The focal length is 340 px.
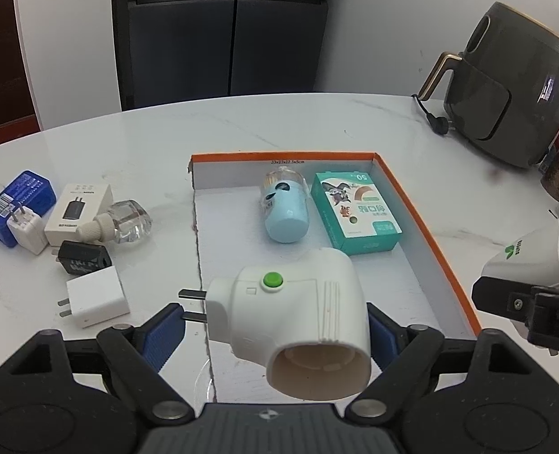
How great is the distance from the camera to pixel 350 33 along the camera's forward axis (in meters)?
1.16

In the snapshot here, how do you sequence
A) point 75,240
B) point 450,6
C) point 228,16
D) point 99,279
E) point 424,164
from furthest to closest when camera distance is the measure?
1. point 228,16
2. point 450,6
3. point 424,164
4. point 75,240
5. point 99,279

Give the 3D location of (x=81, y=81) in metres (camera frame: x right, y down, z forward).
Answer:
(-0.691, -0.519, 0.969)

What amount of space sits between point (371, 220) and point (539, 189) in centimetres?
47.3

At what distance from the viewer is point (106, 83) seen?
3.349 ft

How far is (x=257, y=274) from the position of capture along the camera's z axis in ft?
0.41

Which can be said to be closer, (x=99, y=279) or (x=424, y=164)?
(x=99, y=279)

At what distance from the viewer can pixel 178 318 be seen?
12.8cm

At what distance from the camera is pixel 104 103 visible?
1075mm

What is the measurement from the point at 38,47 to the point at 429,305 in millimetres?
1268

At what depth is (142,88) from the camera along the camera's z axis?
1126 millimetres

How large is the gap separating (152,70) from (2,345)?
1.13 metres

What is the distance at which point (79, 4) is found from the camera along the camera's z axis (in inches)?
30.37

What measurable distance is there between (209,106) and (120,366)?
1.669 ft

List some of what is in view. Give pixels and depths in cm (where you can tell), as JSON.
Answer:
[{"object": "bench", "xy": [318, 124], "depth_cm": 52.4}, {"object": "orange-rimmed tray", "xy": [421, 214]}]

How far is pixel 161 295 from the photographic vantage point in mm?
282

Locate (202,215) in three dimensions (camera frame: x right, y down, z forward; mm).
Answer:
(-80, -12, 352)

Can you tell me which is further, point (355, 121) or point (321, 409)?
point (355, 121)
